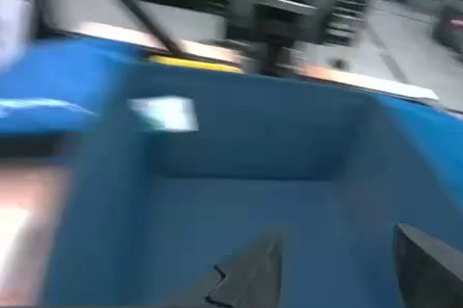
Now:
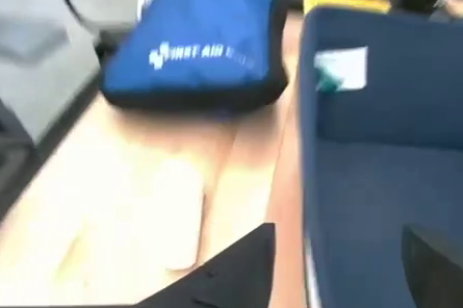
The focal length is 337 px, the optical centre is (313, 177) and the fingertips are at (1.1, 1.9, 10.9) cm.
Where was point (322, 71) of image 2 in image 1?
[139, 114]
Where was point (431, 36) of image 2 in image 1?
[242, 87]
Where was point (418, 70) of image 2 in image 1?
[239, 113]
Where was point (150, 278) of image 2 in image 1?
out of view
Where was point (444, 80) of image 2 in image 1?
[263, 121]
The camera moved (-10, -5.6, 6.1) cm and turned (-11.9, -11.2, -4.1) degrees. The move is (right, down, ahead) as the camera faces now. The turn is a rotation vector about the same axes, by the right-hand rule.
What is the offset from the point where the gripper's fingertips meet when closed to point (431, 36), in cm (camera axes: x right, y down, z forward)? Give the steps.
Same point in image 1: (242, 87)
Lens distortion: small
With the camera's turn undone = (242, 87) rotated by (11.9, 11.2, 4.1) degrees = (316, 6)
Parallax in x = 316 - 431 = -115 px
Pixels from centre = 316 - 313 = 3 px
Depth = (focal length * move right - pixels from centre * move ahead) / parallax = (337 * (-10) - 3 * 6.1) / (-115) = (-3370 - 18.3) / (-115) = -3388.3 / (-115) = 29.5 cm
Right of the camera = (x - centre x) * depth / focal length = (431 - 313) * 29.5 / 337 = 10.3 cm
Down from the camera = (y - centre y) * depth / focal length = (36 - 177) * 29.5 / 337 = -12.3 cm
From the fingertips = (right, down, depth) - fingertips = (10.3, -12.3, 29.5) - (1.1, 1.9, 10.9) = (9.2, -14.2, 18.6) cm
Between the fingers? no
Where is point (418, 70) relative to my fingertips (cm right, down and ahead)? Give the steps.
Same point in image 1: (239, 113)
Lens distortion: small
With the camera's turn undone = (239, 113) rotated by (11.9, 11.2, 4.1) degrees = (311, 36)
Parallax in x = 311 - 418 = -107 px
Pixels from centre = 311 - 313 = -2 px
Depth = (focal length * move right - pixels from centre * move ahead) / parallax = (337 * (-10) - (-2) * 6.1) / (-107) = (-3370 - (-12.2)) / (-107) = -3357.8 / (-107) = 31.4 cm
Right of the camera ≈ 9.9 cm
Down from the camera ≈ -10.1 cm
From the fingertips = (right, down, depth) - fingertips = (9.9, -10.1, 31.4) - (1.1, 1.9, 10.9) = (8.8, -12.0, 20.5) cm
Between the fingers? no
